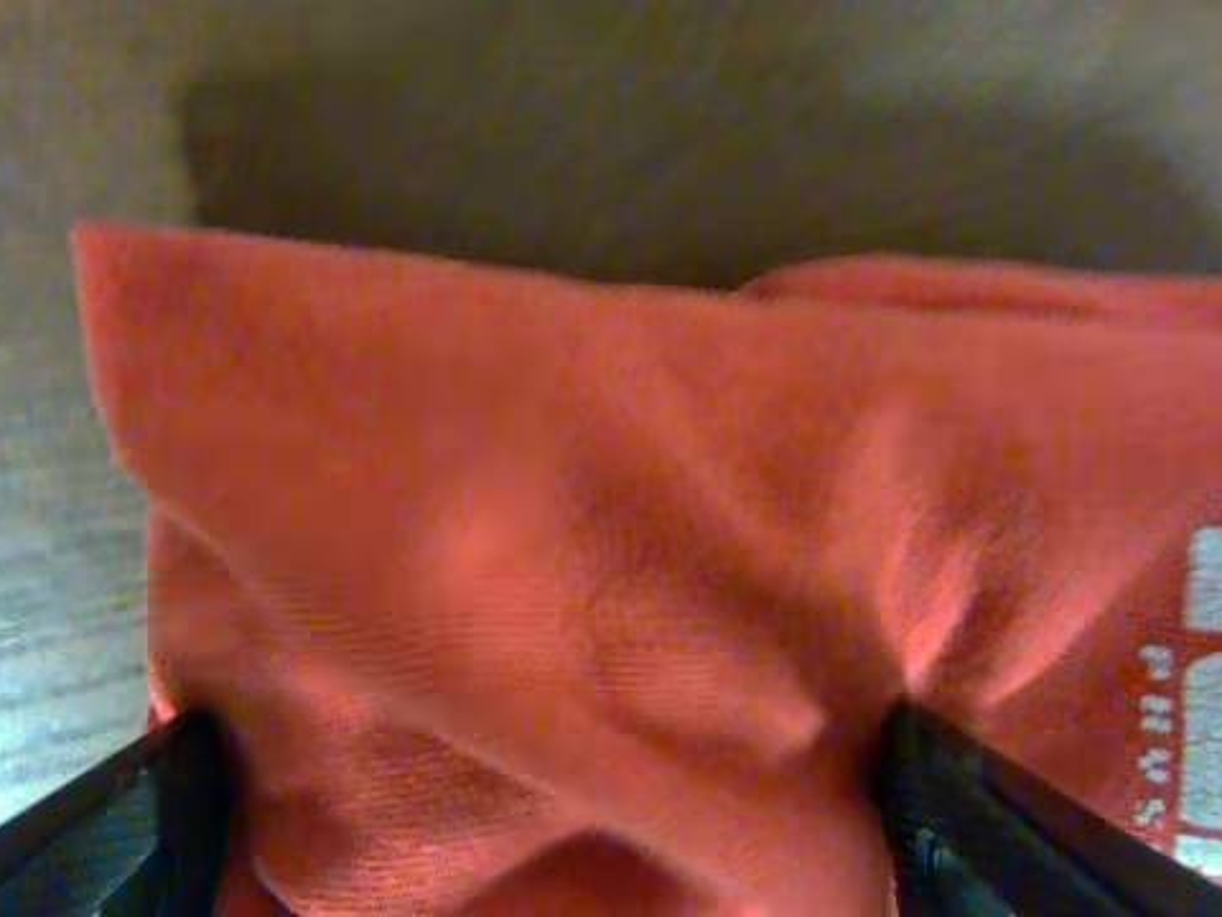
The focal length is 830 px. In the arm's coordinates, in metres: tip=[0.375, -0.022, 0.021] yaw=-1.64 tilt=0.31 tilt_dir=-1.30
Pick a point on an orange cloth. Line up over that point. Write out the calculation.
Orange cloth: pixel (581, 510)
Spot straight below the gripper: (550, 752)
Error right in the image ≈ 0.004 m
Error up in the image ≈ 0.028 m
Image right, in the arm's axes = (cos(yaw), sin(yaw)) = (cos(-1.64), sin(-1.64)) = (-0.069, -0.998)
Image up, in the arm's axes = (-sin(yaw), cos(yaw)) = (0.998, -0.069)
Move = error right × image right + error up × image up = 0.004 × (-0.069, -0.998) + 0.028 × (0.998, -0.069) = (0.028, -0.006) m
New position = tip + move = (0.375, -0.022) + (0.028, -0.006) = (0.403, -0.028) m
Length of the move = √(0.028² + (-0.006)²) = 0.029 m
Lined up before the move (within 0.02 m)? 0.029 ≥ 0.02, so no
